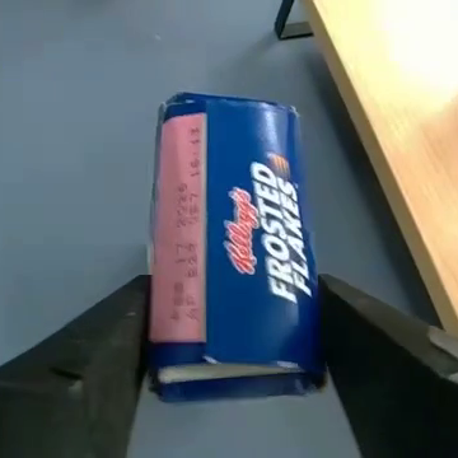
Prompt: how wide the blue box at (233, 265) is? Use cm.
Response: 3.8 centimeters

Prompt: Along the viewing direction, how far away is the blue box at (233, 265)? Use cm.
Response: 9.0 centimeters

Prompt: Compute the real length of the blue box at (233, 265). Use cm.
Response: 7.1 centimeters

